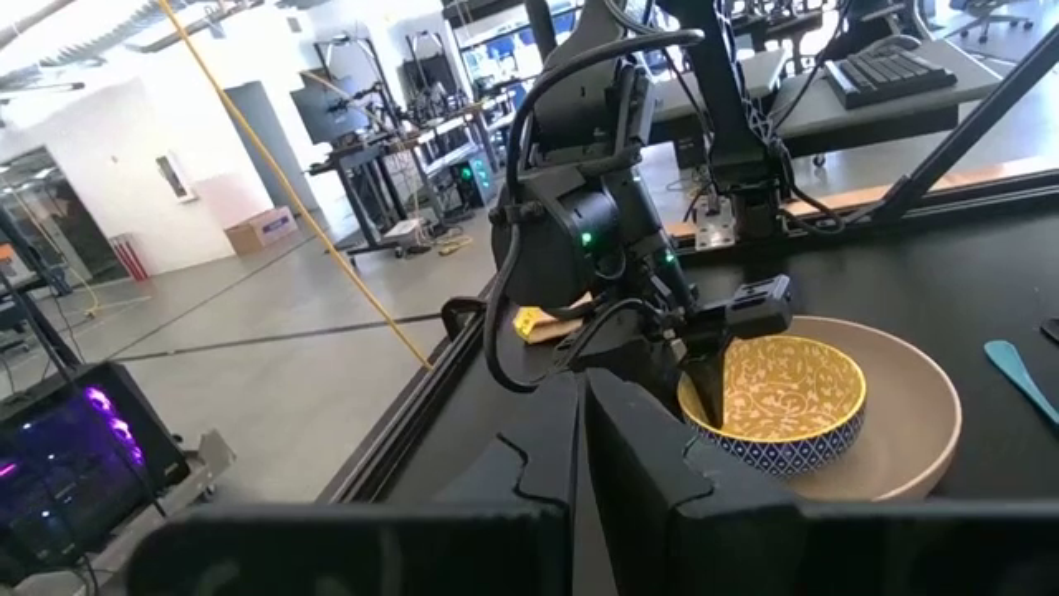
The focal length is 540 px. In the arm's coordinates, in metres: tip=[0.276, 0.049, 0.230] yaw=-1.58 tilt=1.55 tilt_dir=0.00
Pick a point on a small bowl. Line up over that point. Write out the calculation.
Small bowl: at (796, 388)
Spot straight below the gripper: below the picture
Offset right in the picture ~ 0.132 m
Offset up in the picture ~ 0.248 m
Picture right, in the arm's axes = (cos(yaw), sin(yaw)) = (cos(-1.58), sin(-1.58)) = (-0.009, -1.000)
Picture up, in the arm's axes = (-sin(yaw), cos(yaw)) = (1.000, -0.009)
Move = offset right * picture right + offset up * picture up = 0.132 * (-0.009, -1.000) + 0.248 * (1.000, -0.009) = (0.247, -0.134) m
Goal = tip + move = (0.276, 0.049) + (0.247, -0.134) = (0.523, -0.085) m
Length of the move = sqrt(0.247**2 + (-0.134)**2) = 0.281 m
Already lined up (within 0.02 m)? 0.281 >= 0.02, so no
